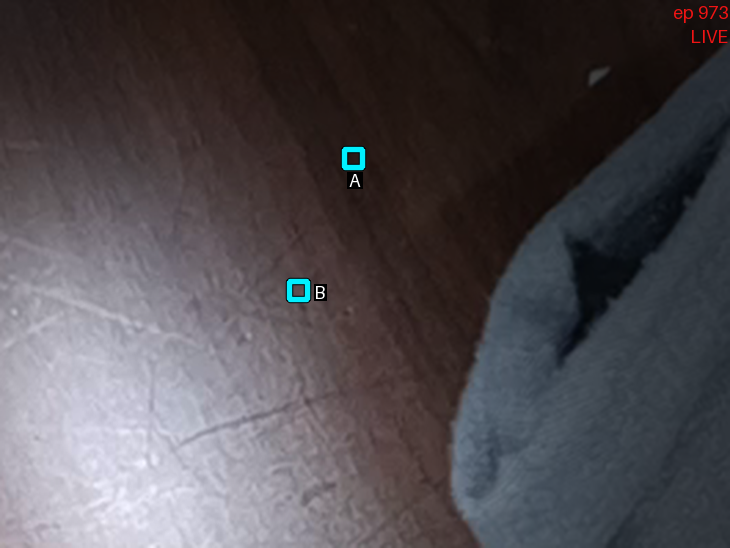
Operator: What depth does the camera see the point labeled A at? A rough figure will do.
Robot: It's 7 inches away.
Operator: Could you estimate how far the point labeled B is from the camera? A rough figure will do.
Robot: 7 inches.
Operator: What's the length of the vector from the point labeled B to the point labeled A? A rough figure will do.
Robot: It's about 1 inch.
